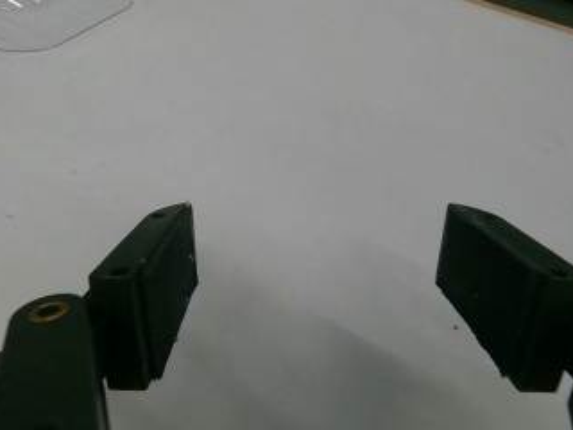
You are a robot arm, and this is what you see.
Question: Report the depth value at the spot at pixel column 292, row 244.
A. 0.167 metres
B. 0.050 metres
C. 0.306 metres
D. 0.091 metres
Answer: A

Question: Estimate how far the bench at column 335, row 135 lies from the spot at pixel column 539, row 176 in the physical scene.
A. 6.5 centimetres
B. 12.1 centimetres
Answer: B

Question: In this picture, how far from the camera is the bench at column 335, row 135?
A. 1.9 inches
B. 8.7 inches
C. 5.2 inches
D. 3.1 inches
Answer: B

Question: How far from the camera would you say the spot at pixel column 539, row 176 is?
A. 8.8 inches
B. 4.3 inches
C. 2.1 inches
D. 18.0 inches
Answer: A

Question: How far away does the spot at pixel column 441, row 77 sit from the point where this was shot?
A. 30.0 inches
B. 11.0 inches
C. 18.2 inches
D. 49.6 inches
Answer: B

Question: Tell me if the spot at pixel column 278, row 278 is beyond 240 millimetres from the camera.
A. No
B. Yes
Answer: A

